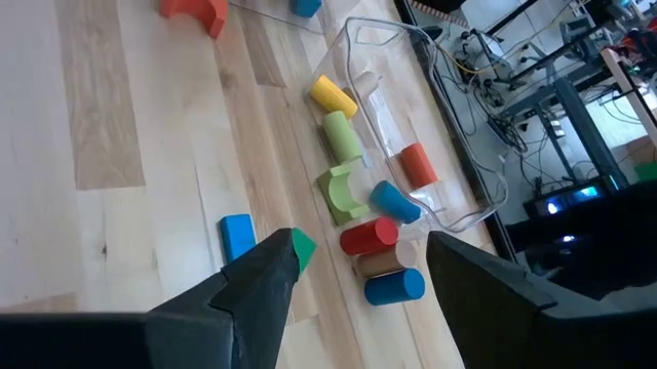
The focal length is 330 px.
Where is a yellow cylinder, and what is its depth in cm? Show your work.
Pixel: (334, 94)
Endpoints: (314, 83), (351, 116)
Span in pixels = √((351 − 314)² + (116 − 83)²) = 50 px
Real span ≈ 6.2 cm
Depth = focal length × real span ÷ span in pixels = 330 × 6.2 ÷ 50 = 40.9 cm
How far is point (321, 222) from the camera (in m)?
0.36
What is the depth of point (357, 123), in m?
0.46
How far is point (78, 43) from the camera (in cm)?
28.3
